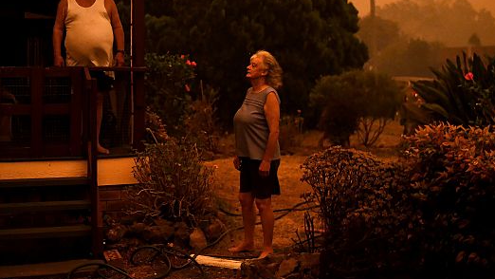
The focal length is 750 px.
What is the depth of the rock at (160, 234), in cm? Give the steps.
Opposite edges: (144, 233), (173, 233)
Actual size ≈ 26.0 cm
Size in the image = 173 - 144 = 29 px
Distance from the camera = focal length * actual size / size in the image = 750 * 26.0 / 29 = 672.4 cm
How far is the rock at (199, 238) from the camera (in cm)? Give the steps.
Opposite edges: (198, 228), (198, 251)
Actual size ≈ 21.5 cm
Size in the image = 251 - 228 = 23 px
Distance from the camera = focal length * actual size / size in the image = 750 * 21.5 / 23 = 701.1 cm
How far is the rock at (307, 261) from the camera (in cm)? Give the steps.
Opposite edges: (298, 259), (319, 259)
Actual size ≈ 15.5 cm
Size in the image = 319 - 298 = 21 px
Distance from the camera = focal length * actual size / size in the image = 750 * 15.5 / 21 = 553.6 cm
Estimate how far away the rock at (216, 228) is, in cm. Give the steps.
Opposite edges: (206, 236), (223, 222)
Actual size ≈ 20.4 cm
Size in the image = sqrt((223 - 206)^2 + (236 - 222)^2) = 22 px
Distance from the camera = focal length * actual size / size in the image = 750 * 20.4 / 22 = 695.5 cm
